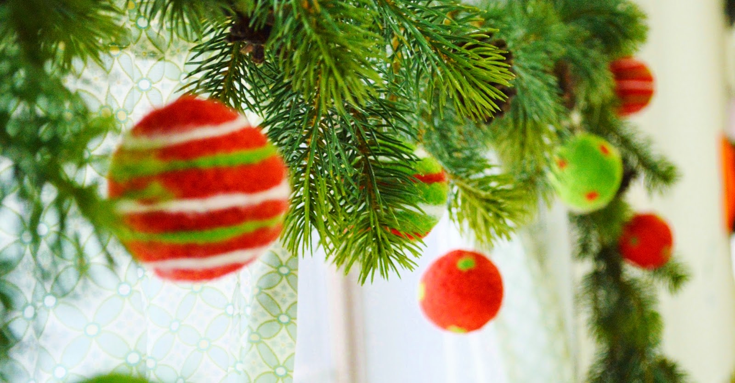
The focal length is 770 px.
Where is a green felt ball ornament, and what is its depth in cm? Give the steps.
Position in the image: (586, 173)
Opposite edges: (580, 212), (591, 134)
Size in pixels = sqrt((591 - 580)**2 + (212 - 134)**2) = 79 px
Actual size ~ 4.9 cm
Distance = focal length * actual size / size in pixels = 770 * 4.9 / 79 = 47.8 cm
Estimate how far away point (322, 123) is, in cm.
28.5
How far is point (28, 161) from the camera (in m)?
0.208
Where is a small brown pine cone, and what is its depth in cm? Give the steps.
Position in the image: (566, 84)
Opposite edges: (560, 61), (572, 109)
Size in pixels = sqrt((572 - 560)**2 + (109 - 61)**2) = 49 px
Actual size ~ 3.3 cm
Distance = focal length * actual size / size in pixels = 770 * 3.3 / 49 = 51.9 cm
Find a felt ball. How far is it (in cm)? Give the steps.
Position in the image: (197, 190)
Opposite edges: (163, 108), (231, 271)
Size in pixels = sqrt((231 - 163)**2 + (271 - 108)**2) = 177 px
Actual size ~ 5.2 cm
Distance = focal length * actual size / size in pixels = 770 * 5.2 / 177 = 22.6 cm
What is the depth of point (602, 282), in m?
0.616
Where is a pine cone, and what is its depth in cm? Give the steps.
Position in the image: (501, 87)
Opposite edges: (502, 116), (505, 40)
Size in pixels = sqrt((505 - 502)**2 + (116 - 40)**2) = 76 px
Actual size ~ 3.7 cm
Distance = focal length * actual size / size in pixels = 770 * 3.7 / 76 = 37.5 cm
